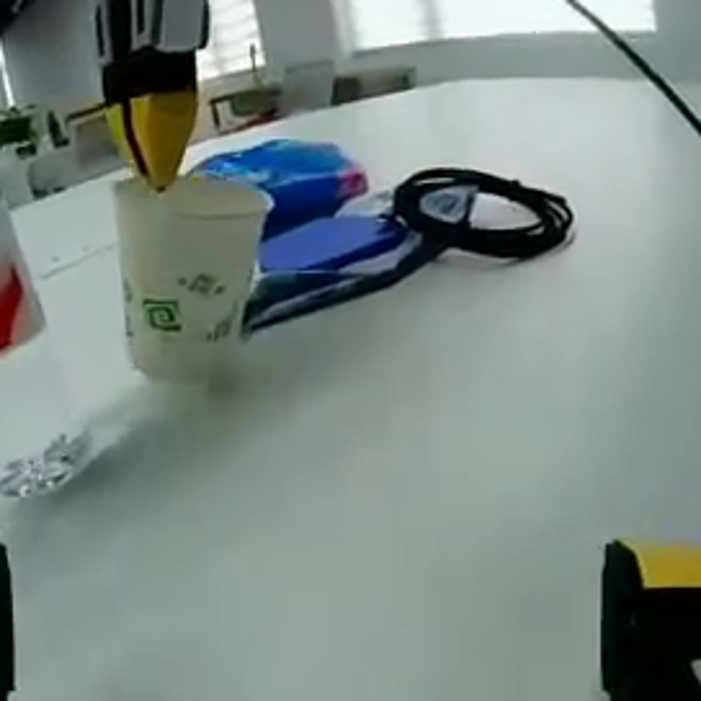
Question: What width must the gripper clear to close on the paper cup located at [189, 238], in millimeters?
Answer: 55

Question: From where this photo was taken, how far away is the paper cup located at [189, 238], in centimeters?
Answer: 20.9

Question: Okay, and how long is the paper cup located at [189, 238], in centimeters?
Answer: 8.8

